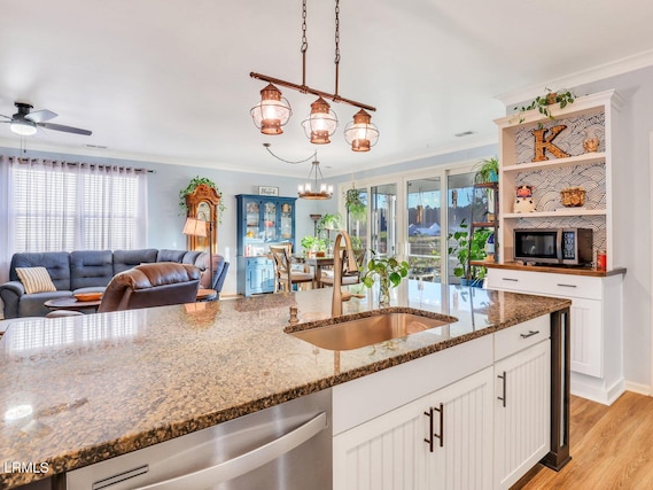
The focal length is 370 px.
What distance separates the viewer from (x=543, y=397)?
75.1 inches

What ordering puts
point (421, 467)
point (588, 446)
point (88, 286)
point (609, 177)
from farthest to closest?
point (88, 286), point (609, 177), point (588, 446), point (421, 467)

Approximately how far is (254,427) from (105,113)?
4479 mm

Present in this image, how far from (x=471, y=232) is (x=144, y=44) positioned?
12.5 feet

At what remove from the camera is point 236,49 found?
281 cm

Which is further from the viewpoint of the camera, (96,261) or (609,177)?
(96,261)

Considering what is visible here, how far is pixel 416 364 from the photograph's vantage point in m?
1.22

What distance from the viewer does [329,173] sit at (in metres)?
8.13

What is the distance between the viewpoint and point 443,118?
4.45 m

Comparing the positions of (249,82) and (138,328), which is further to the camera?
(249,82)

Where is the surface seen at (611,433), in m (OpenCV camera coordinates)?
(1.85, 1.22, 2.44)

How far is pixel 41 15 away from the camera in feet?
7.74

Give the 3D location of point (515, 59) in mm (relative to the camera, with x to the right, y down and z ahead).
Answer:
(1480, -1454, 2934)

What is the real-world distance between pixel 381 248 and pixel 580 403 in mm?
4483

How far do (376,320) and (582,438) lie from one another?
1717 mm

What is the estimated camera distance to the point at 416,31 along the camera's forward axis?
255cm

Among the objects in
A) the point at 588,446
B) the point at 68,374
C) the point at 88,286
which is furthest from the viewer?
the point at 88,286

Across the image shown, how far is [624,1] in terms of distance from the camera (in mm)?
2234

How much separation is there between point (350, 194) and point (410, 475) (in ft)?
21.5

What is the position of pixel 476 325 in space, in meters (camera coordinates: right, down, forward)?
(0.60, 0.32, 1.51)

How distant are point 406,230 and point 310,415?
585cm

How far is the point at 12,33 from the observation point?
101 inches

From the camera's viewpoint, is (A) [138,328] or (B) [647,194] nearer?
(A) [138,328]
